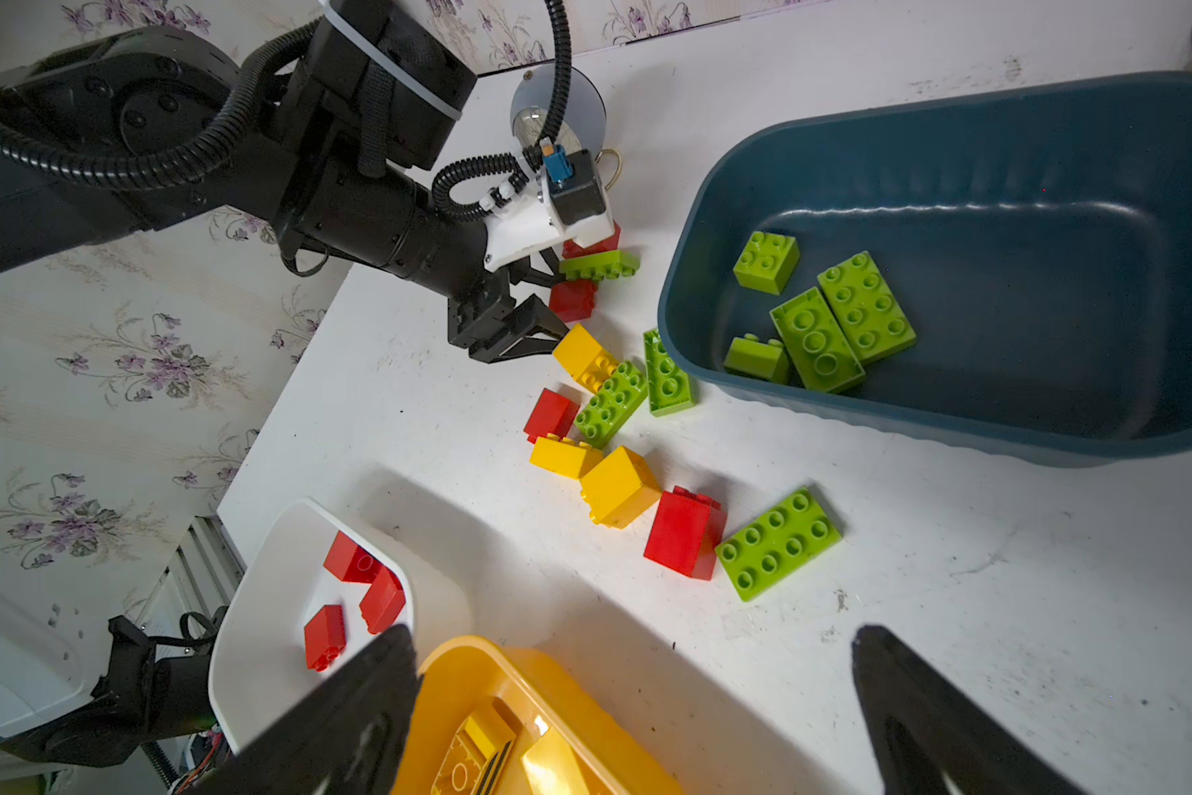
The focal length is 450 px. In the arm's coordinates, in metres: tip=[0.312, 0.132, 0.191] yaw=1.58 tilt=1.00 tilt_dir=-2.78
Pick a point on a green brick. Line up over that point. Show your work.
Green brick: at (793, 532)
Going straight down, the gripper lands at: (792, 628)
Error right in the picture ≈ 0.009 m
Error up in the picture ≈ 0.045 m
Picture right, in the arm's axes = (cos(yaw), sin(yaw)) = (cos(1.58), sin(1.58)) = (-0.009, 1.000)
Picture up, in the arm's axes = (-sin(yaw), cos(yaw)) = (-1.000, -0.009)
Move = error right * picture right + error up * picture up = 0.009 * (-0.009, 1.000) + 0.045 * (-1.000, -0.009) = (-0.045, 0.009) m
Target = tip + move = (0.312, 0.132) + (-0.045, 0.009) = (0.267, 0.141) m
Length of the move = sqrt((-0.045)^2 + 0.009^2) = 0.046 m
Already lined up (within 0.02 m)? 0.046 >= 0.02, so no
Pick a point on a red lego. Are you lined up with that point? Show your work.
Red lego: at (686, 535)
Going straight down, the gripper lands at: (792, 628)
Error right in the picture ≈ -0.046 m
Error up in the picture ≈ 0.045 m
Picture right, in the arm's axes = (cos(yaw), sin(yaw)) = (cos(1.58), sin(1.58)) = (-0.009, 1.000)
Picture up, in the arm's axes = (-sin(yaw), cos(yaw)) = (-1.000, -0.009)
Move = error right * picture right + error up * picture up = -0.046 * (-0.009, 1.000) + 0.045 * (-1.000, -0.009) = (-0.045, -0.046) m
Target = tip + move = (0.312, 0.132) + (-0.045, -0.046) = (0.267, 0.086) m
Length of the move = sqrt((-0.045)^2 + (-0.046)^2) = 0.064 m
Lined up (within 0.02 m)? 0.064 >= 0.02, so no
